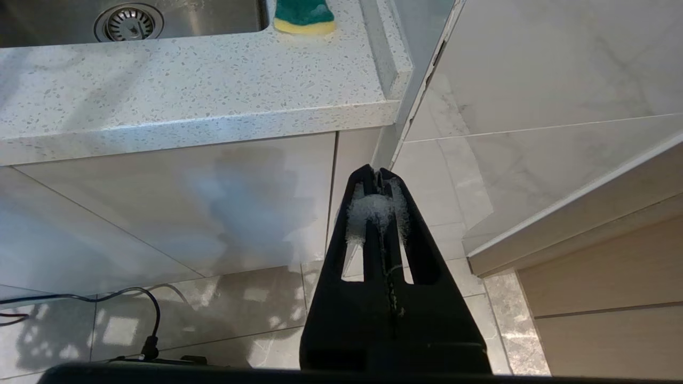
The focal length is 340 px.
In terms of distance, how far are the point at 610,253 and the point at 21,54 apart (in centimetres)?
95.4

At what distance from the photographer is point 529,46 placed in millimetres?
240

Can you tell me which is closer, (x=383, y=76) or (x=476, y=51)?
(x=476, y=51)

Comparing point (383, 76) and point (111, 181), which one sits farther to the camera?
point (111, 181)

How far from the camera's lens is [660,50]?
264 millimetres

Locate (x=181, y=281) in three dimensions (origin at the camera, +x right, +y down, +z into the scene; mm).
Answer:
(-448, 245, 943)

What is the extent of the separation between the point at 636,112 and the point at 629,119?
13mm

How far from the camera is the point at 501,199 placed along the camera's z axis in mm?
562

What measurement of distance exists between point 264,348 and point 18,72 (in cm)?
82.2

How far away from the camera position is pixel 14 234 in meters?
0.46

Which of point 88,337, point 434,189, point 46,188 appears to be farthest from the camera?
point 88,337

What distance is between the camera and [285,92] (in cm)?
29.8

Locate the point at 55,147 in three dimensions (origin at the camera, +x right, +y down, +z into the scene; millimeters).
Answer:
(-241, -38, 284)

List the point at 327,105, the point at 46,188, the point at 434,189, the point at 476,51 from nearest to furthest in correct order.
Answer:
the point at 476,51, the point at 327,105, the point at 46,188, the point at 434,189

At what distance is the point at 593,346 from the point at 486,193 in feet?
1.96

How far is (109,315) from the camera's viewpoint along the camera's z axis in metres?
0.90

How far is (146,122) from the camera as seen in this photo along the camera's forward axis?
28.0 centimetres

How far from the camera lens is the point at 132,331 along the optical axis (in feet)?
2.96

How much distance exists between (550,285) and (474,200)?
20.32 inches

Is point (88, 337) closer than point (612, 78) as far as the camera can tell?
No

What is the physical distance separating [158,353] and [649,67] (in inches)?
43.15

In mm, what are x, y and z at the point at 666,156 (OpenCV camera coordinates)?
(416, -48, 439)

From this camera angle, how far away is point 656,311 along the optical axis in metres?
0.65
